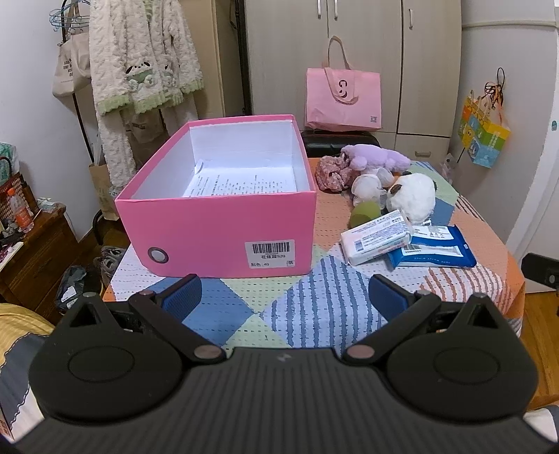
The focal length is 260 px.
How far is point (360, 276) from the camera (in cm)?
28.2
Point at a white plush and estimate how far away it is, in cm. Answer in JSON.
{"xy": [414, 197], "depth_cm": 31.7}
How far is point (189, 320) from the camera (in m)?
0.237
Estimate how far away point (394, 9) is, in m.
0.792
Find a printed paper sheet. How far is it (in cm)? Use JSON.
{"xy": [241, 183], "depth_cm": 46.2}
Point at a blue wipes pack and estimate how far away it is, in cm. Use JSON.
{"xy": [433, 251], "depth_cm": 27.4}
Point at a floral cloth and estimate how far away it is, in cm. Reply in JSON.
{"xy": [330, 173], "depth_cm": 43.0}
